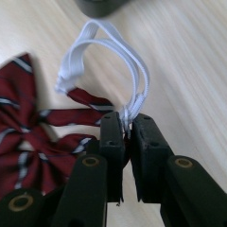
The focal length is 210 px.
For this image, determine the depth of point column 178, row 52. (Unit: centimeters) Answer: 17 cm
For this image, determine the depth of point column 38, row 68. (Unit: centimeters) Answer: 17 cm
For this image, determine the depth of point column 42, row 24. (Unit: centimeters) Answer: 17 cm
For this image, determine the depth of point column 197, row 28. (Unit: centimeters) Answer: 17 cm
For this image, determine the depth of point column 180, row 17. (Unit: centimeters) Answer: 17 cm
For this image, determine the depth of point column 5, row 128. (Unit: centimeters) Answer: 16 cm
